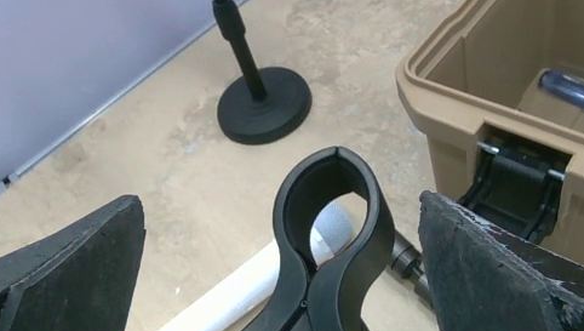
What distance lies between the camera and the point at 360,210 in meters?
0.489

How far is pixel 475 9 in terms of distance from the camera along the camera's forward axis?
0.368 metres

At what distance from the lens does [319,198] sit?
0.235m

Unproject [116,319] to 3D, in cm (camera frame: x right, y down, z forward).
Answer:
(-4.3, 3.8, 13.1)

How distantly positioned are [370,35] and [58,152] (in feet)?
1.351

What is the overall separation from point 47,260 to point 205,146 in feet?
1.626

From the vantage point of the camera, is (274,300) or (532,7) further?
(532,7)

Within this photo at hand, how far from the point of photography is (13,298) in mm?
85

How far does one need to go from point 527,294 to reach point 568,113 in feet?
1.513

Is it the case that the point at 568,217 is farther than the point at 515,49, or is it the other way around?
the point at 515,49

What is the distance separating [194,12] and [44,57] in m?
0.225

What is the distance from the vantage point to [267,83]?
0.603m

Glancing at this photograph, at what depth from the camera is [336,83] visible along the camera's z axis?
1.964ft

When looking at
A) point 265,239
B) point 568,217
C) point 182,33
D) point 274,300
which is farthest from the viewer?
point 182,33

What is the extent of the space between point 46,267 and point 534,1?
0.448m

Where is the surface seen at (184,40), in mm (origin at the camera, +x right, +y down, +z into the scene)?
(-162, -188, 781)

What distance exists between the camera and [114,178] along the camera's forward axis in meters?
0.596

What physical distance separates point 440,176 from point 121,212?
1.028ft

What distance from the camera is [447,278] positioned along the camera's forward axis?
12.8 cm

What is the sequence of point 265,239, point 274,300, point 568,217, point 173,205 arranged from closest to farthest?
1. point 274,300
2. point 568,217
3. point 265,239
4. point 173,205

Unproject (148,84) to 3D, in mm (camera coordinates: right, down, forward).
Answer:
(-190, -108, 688)

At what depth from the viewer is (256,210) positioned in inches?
20.40

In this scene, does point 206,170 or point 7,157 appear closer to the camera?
point 206,170
